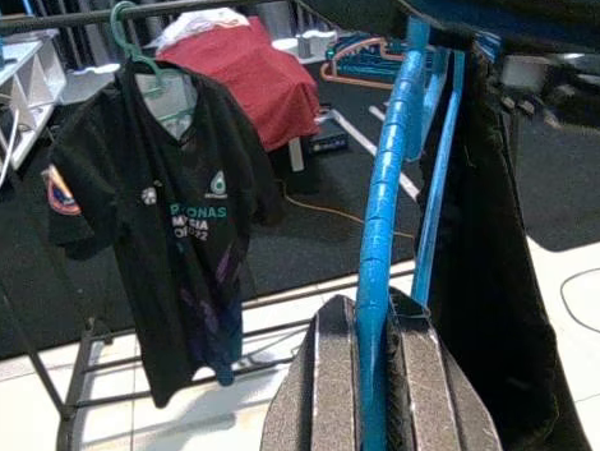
(1) farther from camera: the spot at (95,150) than the spot at (352,372)?
1. Yes
2. No
Solution: 1
(2) farther from camera: the spot at (134,191) than the spot at (327,323)?
1. Yes
2. No
Solution: 1
(3) farther from camera: the spot at (236,152) than the spot at (384,378)?
1. No
2. Yes
Solution: 2
(4) How far from the camera would you say the spot at (401,346) is?
1. 3.2 in
2. 5.5 in
Solution: 1
(5) Give the 3D distance separating the spot at (236,152) and the spot at (134,191).
1. 4.2 in
2. 7.2 in
Solution: 2
(6) Measure how far the spot at (327,323) and the spot at (352,372) are from each other.
Solution: 0.5 in
(7) what's the real distance the spot at (384,378) to the spot at (95,150)
1. 18.4 in
2. 102.6 in
3. 57.9 in
4. 32.7 in
Solution: 4
